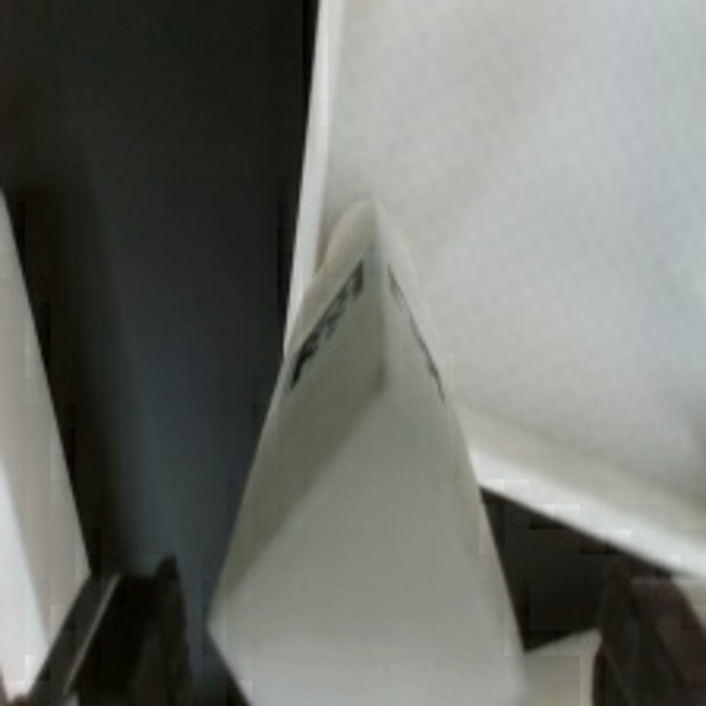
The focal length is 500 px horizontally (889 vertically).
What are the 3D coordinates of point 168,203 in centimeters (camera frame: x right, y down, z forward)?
(-7.2, -3.1, 19.0)

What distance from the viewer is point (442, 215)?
0.611 ft

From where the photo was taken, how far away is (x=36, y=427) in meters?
0.195

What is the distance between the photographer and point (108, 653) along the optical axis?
0.070 m

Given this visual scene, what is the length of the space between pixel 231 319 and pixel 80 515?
0.085 m

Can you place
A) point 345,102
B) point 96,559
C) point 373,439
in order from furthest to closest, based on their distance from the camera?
point 96,559 > point 345,102 > point 373,439

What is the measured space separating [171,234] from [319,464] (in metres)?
0.146

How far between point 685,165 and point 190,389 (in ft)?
0.636

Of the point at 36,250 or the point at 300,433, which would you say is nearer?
the point at 300,433

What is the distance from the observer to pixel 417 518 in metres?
0.065

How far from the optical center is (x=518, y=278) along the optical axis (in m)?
0.189

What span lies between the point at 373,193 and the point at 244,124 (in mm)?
50

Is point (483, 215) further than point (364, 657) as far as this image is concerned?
Yes

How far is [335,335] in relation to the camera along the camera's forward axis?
10.2cm

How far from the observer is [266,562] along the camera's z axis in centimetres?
6.8

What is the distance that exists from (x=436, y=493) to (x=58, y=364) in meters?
0.191

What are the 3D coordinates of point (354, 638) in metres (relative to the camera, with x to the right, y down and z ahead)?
(0.000, 0.023, 0.069)

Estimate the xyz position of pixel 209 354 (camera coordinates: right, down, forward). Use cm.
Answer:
(-6.0, 0.2, 20.0)

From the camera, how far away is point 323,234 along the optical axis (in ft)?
0.619

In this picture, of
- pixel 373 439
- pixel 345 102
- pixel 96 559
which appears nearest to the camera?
pixel 373 439

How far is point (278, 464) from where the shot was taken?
8.4 cm

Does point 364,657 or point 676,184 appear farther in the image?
point 676,184

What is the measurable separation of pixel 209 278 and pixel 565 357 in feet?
0.458
